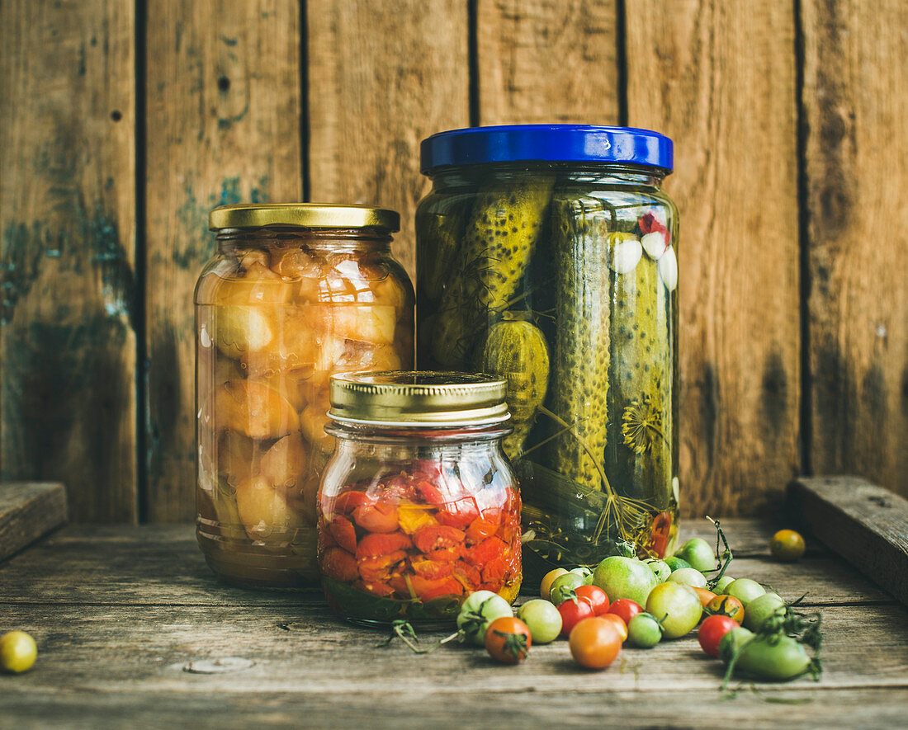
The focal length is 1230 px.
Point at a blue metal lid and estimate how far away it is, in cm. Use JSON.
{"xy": [546, 146], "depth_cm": 52.3}
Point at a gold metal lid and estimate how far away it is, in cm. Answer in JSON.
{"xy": [302, 216], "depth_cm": 52.9}
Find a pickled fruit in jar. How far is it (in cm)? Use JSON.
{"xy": [283, 382], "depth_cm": 53.3}
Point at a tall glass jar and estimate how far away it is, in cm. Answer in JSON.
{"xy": [561, 321], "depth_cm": 53.0}
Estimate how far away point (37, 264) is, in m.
0.688
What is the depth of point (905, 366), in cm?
70.5
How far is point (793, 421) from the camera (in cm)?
70.4
